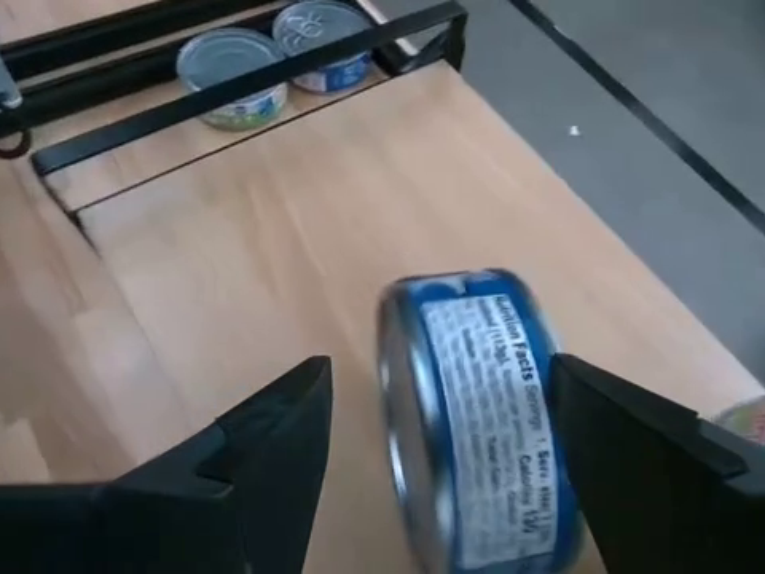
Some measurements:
(1) Measure the gap from the fingertips to the silver lid at (x=227, y=53). (Unit: millimeters) Answer in JSON.
Solution: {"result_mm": 408}
(2) Is the plain-lidded tin at (x=464, y=340) inside 30 millimeters of the manipulator's finger tips? Answer in JSON.
Solution: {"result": true}
